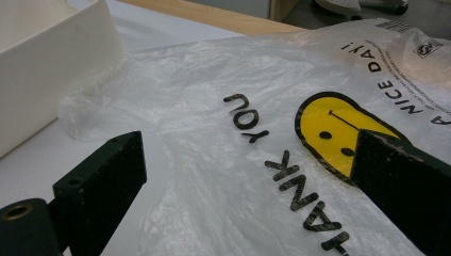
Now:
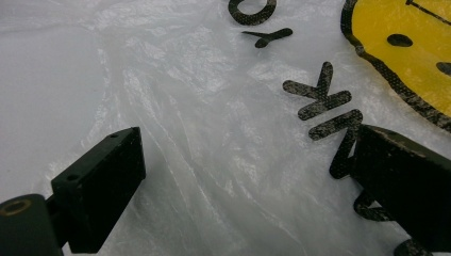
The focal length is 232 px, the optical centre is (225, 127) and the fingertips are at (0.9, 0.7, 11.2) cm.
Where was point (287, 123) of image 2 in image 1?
[267, 182]
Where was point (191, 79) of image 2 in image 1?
[217, 161]
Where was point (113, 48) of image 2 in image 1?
[172, 145]
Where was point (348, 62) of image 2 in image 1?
[297, 149]
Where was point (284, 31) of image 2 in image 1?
[264, 132]
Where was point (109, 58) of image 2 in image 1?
[170, 151]
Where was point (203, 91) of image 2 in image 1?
[223, 167]
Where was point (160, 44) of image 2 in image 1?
[198, 142]
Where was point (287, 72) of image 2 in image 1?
[266, 156]
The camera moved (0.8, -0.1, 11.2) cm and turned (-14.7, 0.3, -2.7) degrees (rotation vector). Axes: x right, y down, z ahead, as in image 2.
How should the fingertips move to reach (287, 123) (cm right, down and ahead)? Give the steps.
Same point in image 1: (267, 182)
Lens distortion: small
With the camera's turn undone = (267, 182) rotated by (14.7, -0.3, 2.7) degrees = (263, 123)
Parallax in x = 263 − 287 = -24 px
Pixels from centre = 263 − 225 = 38 px
Depth = (focal length × move right − pixels from centre × move ahead) / parallax = (232 × 0.8 − 38 × 11.2) / (-24) = (185.6 − 425.6) / (-24) = -240 / (-24) = 10.0 cm
Right of the camera = (x − centre x) × depth / focal length = (287 − 225) × 10.0 / 232 = 2.7 cm
Down from the camera = (y − centre y) × depth / focal length = (123 − 127) × 10.0 / 232 = -0.2 cm
From the fingertips = (right, down, depth) − fingertips = (2.7, -0.2, 10.0) − (0.9, 0.7, 11.2) = (1.8, -0.9, -1.2) cm
Is that point where the fingertips would close? maybe
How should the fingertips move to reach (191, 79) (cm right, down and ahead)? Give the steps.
Same point in image 1: (217, 161)
Lens distortion: small
With the camera's turn undone = (217, 161) rotated by (14.7, -0.3, 2.7) degrees = (216, 101)
Parallax in x = 216 − 191 = 25 px
Pixels from centre = 216 − 225 = -9 px
Depth = (focal length × move right − pixels from centre × move ahead) / parallax = (232 × 0.8 − (-9) × 11.2) / 25 = (185.6 − (-100.8)) / 25 = 286.4 / 25 = 11.5 cm
Right of the camera = (x − centre x) × depth / focal length = (191 − 225) × 11.5 / 232 = -1.7 cm
Down from the camera = (y − centre y) × depth / focal length = (79 − 127) × 11.5 / 232 = -2.4 cm
From the fingertips = (right, down, depth) − fingertips = (-1.7, -2.4, 11.5) − (0.9, 0.7, 11.2) = (-2.6, -3.1, 0.3) cm
Is that point where the fingertips would close? no
